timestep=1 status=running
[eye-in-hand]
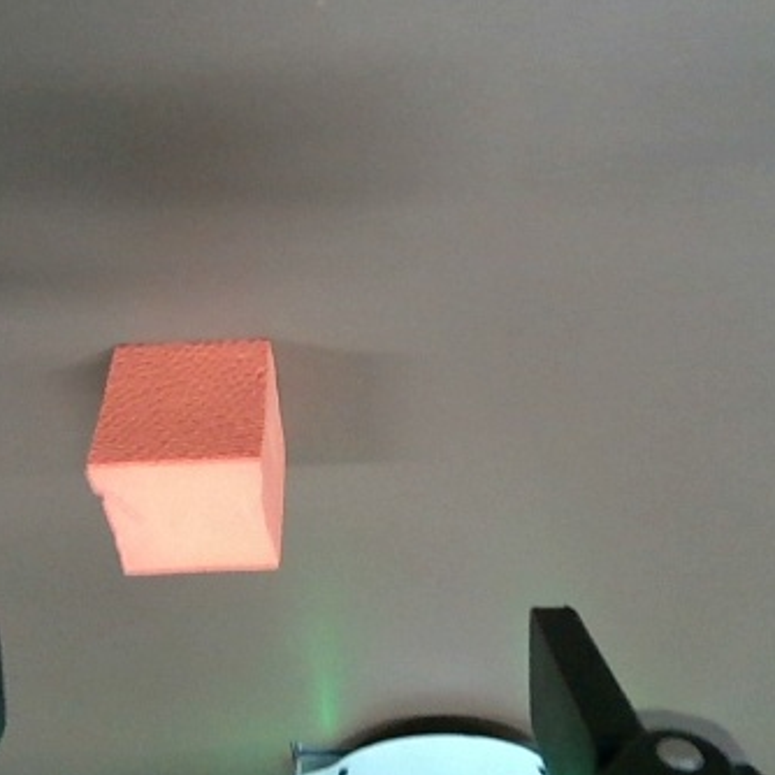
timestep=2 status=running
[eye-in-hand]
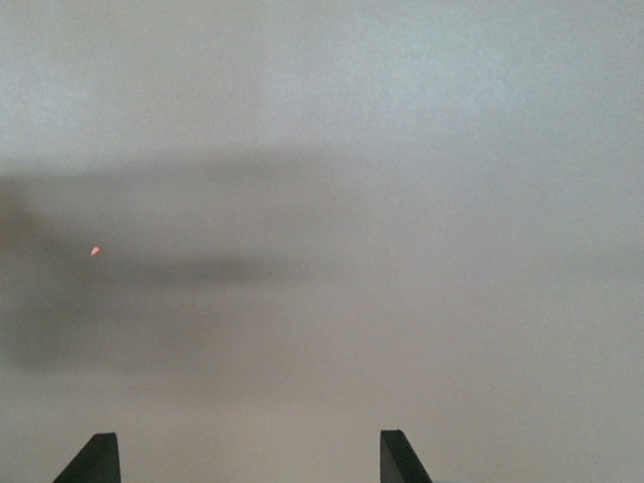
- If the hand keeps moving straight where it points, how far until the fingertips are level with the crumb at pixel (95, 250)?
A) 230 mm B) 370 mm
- B
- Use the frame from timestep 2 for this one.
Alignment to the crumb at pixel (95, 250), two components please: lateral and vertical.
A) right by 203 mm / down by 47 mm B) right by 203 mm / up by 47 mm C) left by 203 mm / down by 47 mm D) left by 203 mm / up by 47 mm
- D
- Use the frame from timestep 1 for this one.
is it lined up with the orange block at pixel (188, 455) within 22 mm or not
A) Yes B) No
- B
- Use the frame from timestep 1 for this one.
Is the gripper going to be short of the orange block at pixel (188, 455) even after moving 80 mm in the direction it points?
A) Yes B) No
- A
